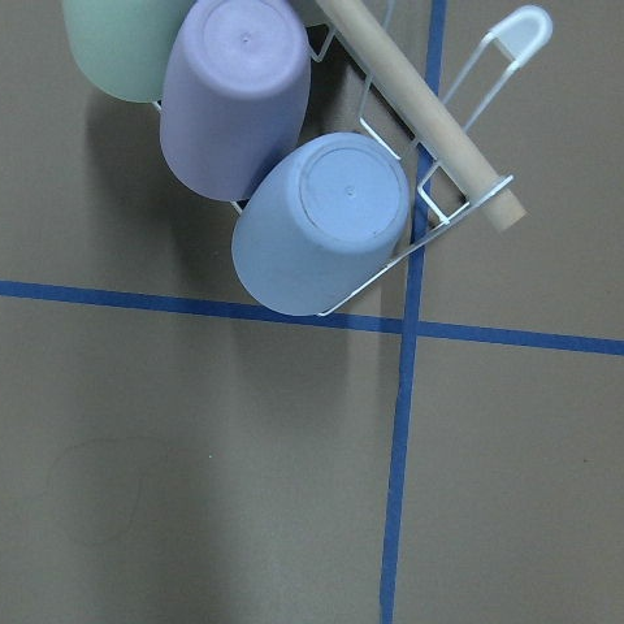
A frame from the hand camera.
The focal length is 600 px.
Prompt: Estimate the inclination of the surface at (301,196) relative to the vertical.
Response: about 73 deg

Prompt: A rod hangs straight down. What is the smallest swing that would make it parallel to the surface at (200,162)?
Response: about 16 deg

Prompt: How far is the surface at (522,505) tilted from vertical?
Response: about 90 deg

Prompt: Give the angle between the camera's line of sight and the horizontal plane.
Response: about 84 deg

